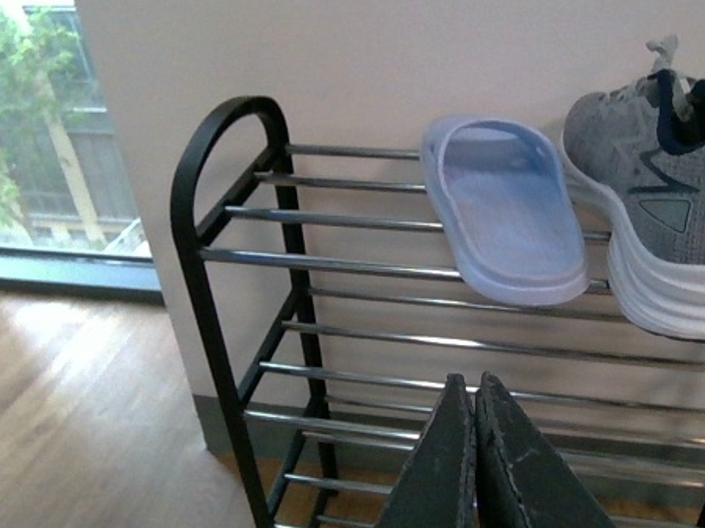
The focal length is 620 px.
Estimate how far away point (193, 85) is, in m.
0.565
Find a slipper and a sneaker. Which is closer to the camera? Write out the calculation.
Slipper: pixel (496, 191), depth ≈ 44.8 cm
Sneaker: pixel (666, 152), depth ≈ 31.7 cm
Compare the depths: 31.7 < 44.8
Answer: sneaker
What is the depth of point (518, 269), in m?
0.360
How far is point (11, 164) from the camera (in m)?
1.370
